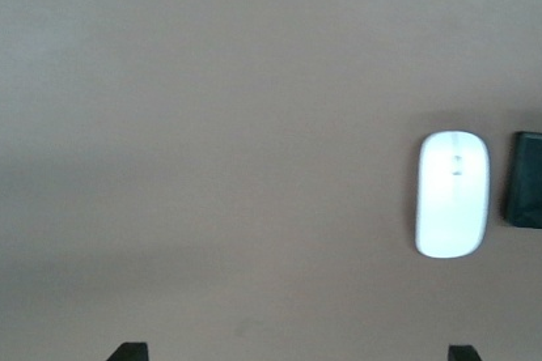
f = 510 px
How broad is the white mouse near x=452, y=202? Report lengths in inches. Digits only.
2

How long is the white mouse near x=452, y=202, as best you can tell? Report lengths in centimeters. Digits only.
11

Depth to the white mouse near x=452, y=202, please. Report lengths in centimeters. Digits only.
42

